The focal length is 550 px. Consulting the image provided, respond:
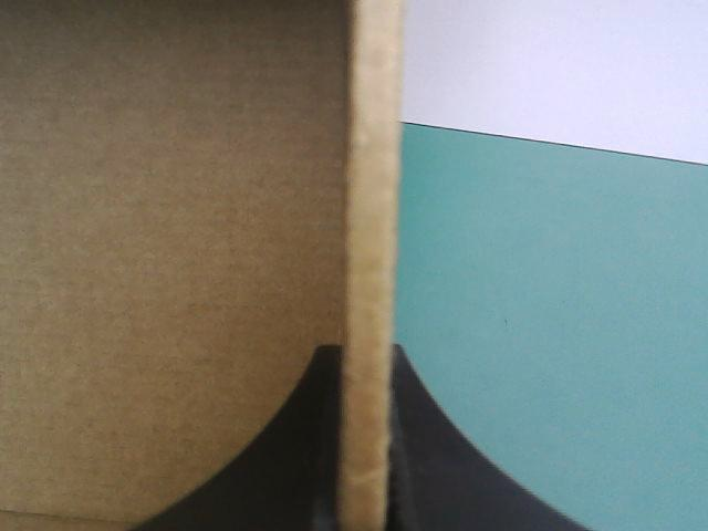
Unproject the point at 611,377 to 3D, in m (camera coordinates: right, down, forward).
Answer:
(0.212, 0.113, 0.452)

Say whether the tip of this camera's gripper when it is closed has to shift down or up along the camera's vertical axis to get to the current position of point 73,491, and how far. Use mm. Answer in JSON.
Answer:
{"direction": "down", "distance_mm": 42}

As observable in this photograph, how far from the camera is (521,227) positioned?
53.2 centimetres

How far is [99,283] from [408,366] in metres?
0.092

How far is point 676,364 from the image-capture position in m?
0.449

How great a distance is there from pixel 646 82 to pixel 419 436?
631mm

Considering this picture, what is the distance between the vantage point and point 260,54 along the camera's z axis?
138 millimetres

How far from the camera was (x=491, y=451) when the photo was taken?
1.438 feet

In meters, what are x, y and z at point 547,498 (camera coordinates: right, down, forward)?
(0.147, 0.196, 0.417)

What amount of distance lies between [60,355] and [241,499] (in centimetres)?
11.2

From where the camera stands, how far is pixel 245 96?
0.140 meters

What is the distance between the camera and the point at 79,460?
6.25 inches

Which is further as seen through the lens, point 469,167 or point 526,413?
point 469,167

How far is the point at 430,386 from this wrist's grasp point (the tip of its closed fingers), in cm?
36.7

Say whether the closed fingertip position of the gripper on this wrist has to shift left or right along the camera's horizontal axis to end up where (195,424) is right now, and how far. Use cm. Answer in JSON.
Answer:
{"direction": "left", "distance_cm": 4.5}

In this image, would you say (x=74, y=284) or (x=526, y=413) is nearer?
(x=74, y=284)

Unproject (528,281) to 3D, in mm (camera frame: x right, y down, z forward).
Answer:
(161, 38, 504)

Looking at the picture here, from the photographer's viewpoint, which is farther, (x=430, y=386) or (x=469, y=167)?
(x=469, y=167)

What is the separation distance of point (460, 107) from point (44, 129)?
52.6 centimetres

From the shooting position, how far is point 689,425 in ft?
1.397

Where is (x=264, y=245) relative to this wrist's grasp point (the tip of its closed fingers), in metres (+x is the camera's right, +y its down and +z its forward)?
(-0.025, -0.031, 0.022)

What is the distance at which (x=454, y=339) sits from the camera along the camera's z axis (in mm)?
488

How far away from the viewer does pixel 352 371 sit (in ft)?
0.220

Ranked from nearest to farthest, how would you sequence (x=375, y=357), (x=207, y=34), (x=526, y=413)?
(x=375, y=357), (x=207, y=34), (x=526, y=413)

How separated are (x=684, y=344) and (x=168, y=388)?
17.59 inches

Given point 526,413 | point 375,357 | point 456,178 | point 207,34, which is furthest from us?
point 456,178

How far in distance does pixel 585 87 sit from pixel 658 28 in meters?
0.124
